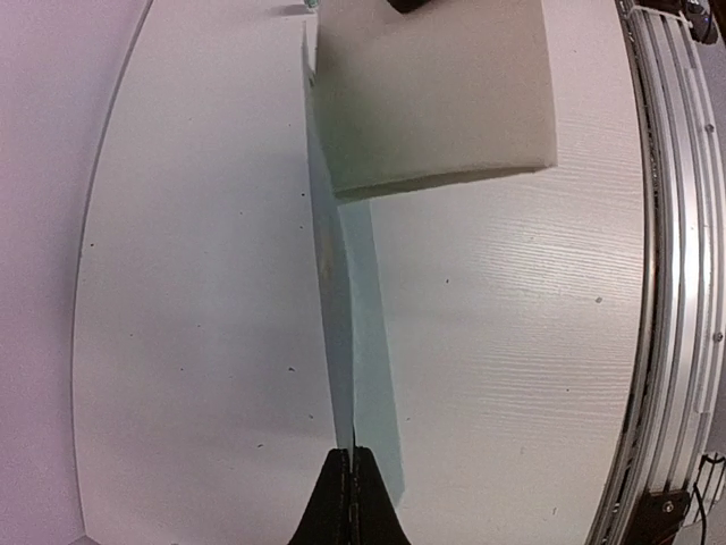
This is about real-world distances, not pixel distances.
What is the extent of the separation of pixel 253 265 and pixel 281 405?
0.153 metres

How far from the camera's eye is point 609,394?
321mm

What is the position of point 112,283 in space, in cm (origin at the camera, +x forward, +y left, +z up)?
(44.4, 31.7, -2.3)

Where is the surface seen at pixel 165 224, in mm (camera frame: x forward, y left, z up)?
(433, 229, 51)

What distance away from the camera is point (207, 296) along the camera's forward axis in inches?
16.25

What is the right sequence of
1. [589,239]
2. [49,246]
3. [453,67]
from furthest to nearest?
[49,246], [589,239], [453,67]

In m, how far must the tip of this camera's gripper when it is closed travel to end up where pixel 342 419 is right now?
0.298

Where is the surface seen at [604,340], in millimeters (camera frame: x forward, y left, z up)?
(328, -254, -75)

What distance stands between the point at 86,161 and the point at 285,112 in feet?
1.071

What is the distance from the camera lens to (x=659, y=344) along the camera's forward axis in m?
0.309

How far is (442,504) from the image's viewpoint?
1.128 feet

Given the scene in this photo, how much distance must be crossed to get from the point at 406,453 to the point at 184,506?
0.988ft

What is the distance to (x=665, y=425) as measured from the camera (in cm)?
29.3

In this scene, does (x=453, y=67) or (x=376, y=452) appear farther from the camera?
(x=376, y=452)

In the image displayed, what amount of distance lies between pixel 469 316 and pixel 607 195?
198 millimetres

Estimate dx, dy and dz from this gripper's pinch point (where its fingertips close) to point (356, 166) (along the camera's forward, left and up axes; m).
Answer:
(0.021, -0.002, 0.083)

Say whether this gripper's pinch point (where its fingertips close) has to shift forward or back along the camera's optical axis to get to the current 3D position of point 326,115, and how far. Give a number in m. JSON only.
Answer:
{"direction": "forward", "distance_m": 0.028}

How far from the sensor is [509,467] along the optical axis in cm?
33.5

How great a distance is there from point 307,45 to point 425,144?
1.320 ft

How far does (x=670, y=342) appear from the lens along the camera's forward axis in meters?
0.302

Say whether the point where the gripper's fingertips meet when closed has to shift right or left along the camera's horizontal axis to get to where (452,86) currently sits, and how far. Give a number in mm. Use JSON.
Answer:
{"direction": "right", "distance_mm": 27}

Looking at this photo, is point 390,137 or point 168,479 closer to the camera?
point 390,137

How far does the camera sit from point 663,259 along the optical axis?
1.040 ft

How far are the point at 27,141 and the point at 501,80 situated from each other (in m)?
0.546

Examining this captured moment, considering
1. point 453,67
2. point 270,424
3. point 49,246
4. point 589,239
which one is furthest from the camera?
point 49,246

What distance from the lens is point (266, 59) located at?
1.398 ft

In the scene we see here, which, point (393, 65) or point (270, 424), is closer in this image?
point (393, 65)
